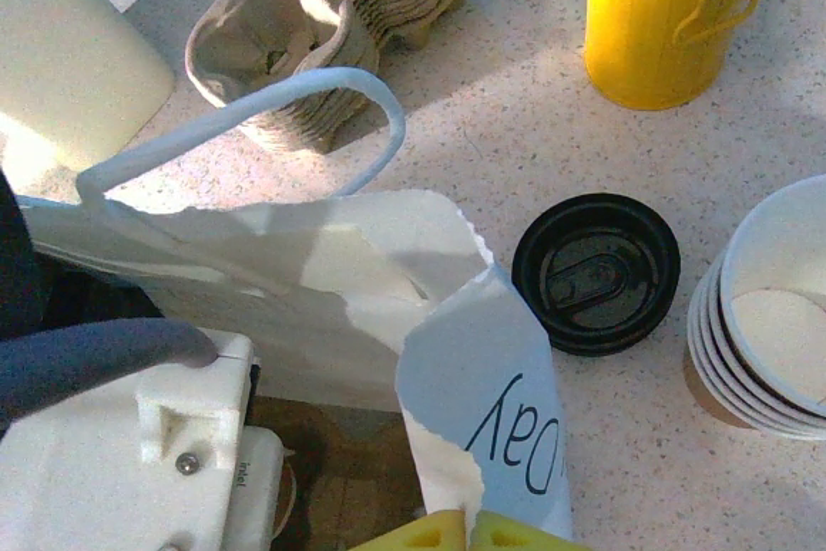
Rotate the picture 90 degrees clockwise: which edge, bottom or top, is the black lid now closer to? Bottom.
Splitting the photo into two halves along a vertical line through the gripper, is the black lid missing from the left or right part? Left.
